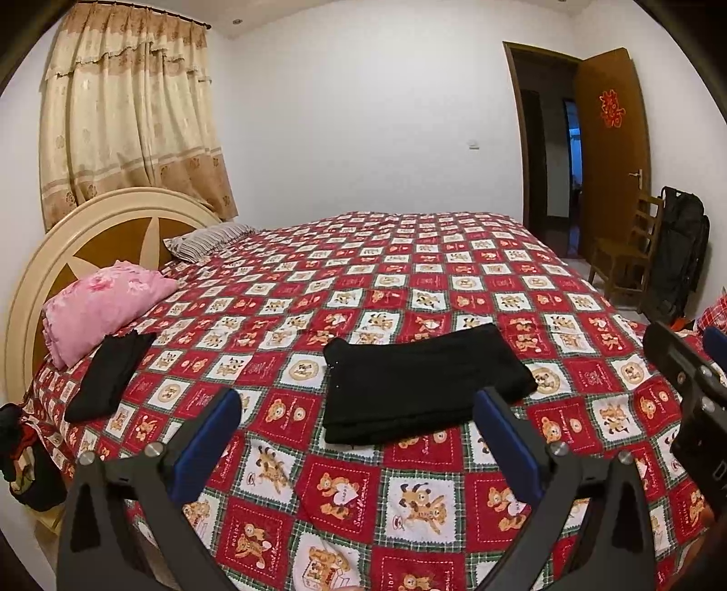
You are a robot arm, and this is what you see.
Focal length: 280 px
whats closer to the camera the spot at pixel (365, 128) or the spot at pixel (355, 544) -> the spot at pixel (355, 544)
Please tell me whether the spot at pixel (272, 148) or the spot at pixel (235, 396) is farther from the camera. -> the spot at pixel (272, 148)
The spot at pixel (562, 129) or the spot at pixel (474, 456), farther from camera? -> the spot at pixel (562, 129)
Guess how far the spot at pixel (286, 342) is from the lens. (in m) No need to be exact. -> 0.53 m
